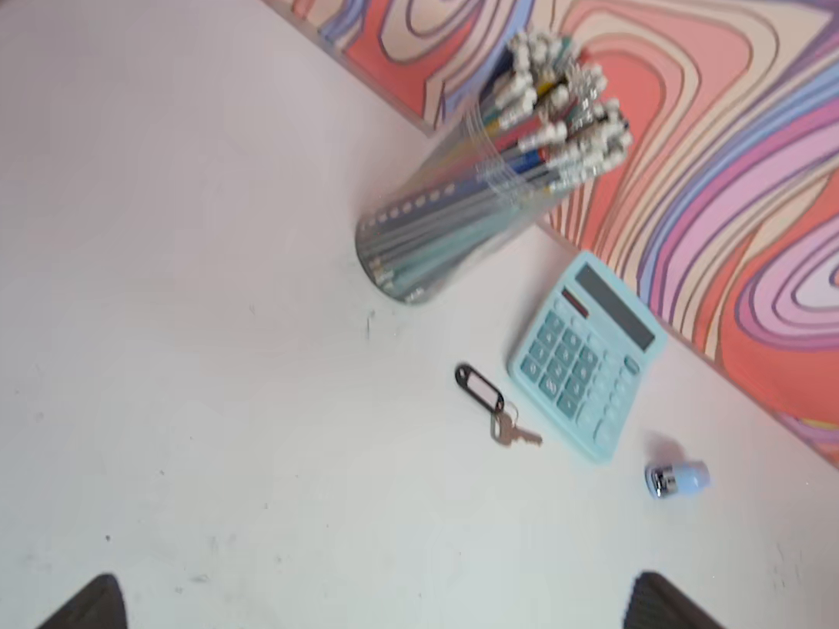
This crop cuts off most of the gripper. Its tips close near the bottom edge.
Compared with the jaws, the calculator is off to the right.
